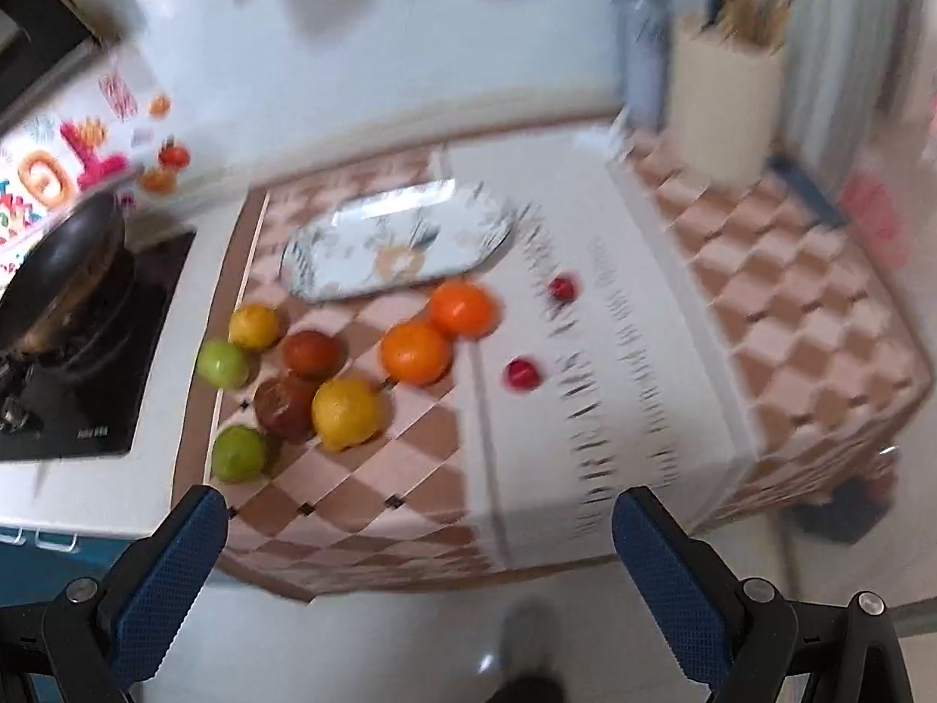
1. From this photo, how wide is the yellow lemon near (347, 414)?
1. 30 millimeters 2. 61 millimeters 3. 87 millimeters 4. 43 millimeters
2
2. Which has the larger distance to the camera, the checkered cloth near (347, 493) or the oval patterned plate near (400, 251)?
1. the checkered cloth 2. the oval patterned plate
2
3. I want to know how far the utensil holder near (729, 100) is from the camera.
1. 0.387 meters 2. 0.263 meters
1
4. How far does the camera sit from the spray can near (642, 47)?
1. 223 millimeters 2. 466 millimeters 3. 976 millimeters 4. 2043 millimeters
2
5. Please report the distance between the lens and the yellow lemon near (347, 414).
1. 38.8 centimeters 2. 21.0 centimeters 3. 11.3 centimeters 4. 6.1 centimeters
1
